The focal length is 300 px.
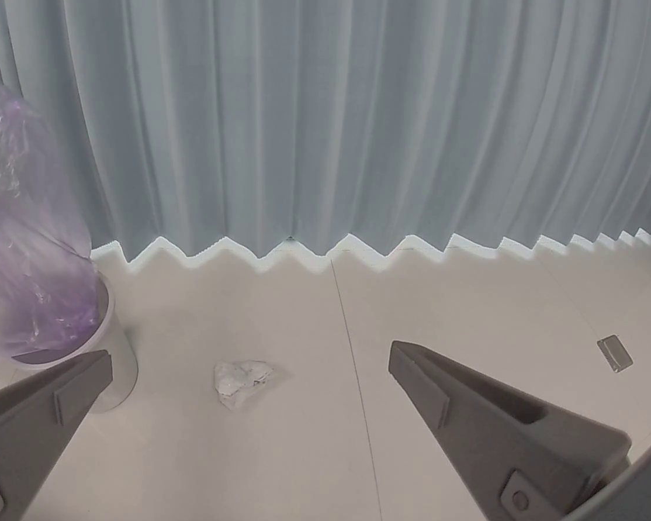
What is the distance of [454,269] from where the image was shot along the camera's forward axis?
0.959 meters

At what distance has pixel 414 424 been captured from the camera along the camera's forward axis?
597mm

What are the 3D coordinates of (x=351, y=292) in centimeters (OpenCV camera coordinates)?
(7.2, 8.6, 85.1)

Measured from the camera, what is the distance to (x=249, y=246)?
2.832 ft

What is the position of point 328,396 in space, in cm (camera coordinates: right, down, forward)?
(1.3, 28.1, 62.4)

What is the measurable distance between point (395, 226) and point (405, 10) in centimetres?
54.4

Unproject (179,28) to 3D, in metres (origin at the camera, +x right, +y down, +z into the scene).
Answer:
(-0.286, -0.478, 0.461)

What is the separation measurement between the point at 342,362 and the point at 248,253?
1.419 ft

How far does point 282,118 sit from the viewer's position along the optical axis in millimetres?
652

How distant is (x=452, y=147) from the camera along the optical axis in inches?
30.66

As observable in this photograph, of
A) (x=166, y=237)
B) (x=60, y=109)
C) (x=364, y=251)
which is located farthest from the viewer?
(x=364, y=251)

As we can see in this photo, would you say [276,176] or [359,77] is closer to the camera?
[359,77]

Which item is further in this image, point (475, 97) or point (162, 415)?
point (475, 97)

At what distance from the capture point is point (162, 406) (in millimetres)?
537

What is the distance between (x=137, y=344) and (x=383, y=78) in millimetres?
862

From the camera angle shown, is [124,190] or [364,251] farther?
[364,251]

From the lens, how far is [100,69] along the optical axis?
0.463 meters

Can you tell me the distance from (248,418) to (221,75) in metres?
0.744

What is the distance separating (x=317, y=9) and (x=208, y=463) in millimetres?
915

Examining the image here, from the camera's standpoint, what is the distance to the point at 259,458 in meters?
0.510

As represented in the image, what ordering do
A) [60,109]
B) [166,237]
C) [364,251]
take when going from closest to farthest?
[60,109] → [166,237] → [364,251]

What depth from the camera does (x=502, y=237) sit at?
1.000m

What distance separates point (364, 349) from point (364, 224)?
369 millimetres
